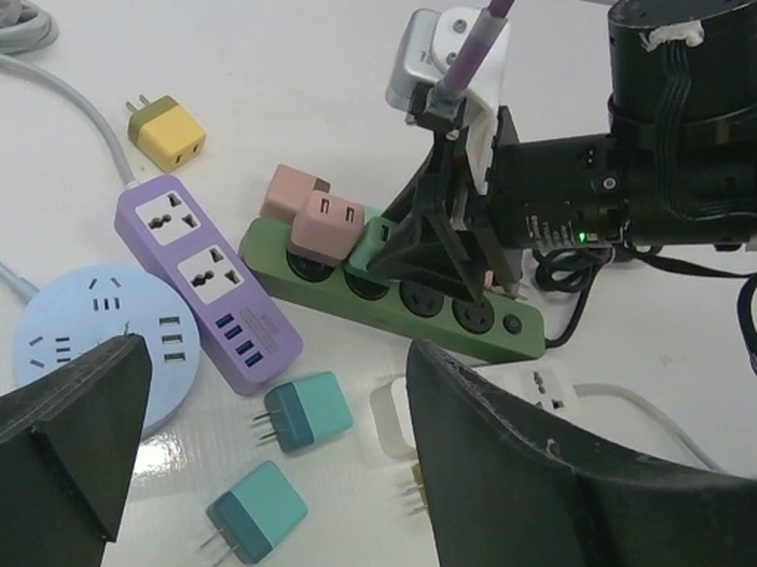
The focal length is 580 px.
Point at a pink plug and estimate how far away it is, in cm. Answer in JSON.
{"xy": [328, 222], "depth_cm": 37.5}
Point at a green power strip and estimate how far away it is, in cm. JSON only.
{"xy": [502, 332], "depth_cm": 44.5}
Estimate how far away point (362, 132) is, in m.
0.529
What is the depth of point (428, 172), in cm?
33.8
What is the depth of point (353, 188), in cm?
49.6
